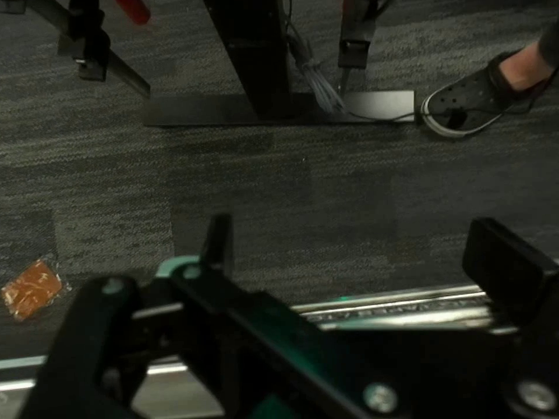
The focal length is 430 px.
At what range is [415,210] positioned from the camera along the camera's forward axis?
1094 millimetres

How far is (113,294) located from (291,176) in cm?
103.2

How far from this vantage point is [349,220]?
3.624ft

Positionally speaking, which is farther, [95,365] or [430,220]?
[430,220]

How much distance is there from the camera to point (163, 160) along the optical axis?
45.51 inches

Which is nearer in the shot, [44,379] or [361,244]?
[44,379]

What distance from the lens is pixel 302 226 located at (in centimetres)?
111.4

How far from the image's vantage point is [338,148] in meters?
1.118

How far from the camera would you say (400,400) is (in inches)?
2.68

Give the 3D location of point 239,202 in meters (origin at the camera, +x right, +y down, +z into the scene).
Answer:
(-0.108, -0.018, 1.132)

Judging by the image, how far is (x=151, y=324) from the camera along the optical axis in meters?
0.109

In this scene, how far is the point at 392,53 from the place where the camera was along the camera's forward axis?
1.132m

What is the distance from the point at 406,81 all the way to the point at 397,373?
1155 mm

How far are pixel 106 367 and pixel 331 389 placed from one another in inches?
1.70

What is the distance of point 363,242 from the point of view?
1.099 m

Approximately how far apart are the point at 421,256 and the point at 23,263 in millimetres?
1067

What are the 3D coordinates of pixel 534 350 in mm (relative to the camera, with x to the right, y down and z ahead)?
(46, 26, 79)

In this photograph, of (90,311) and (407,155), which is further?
(407,155)

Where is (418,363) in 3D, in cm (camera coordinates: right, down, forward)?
(2.8, 3.1, 8.5)
